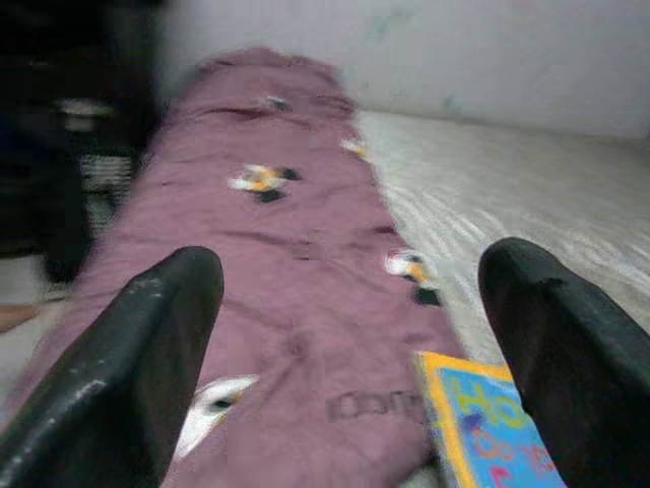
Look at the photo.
book position in the image ... (x=493, y=431)
nearer to lens (pixel (x=299, y=282) / pixel (x=456, y=459)) ... pixel (x=456, y=459)
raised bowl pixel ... Raised bowl not visible.
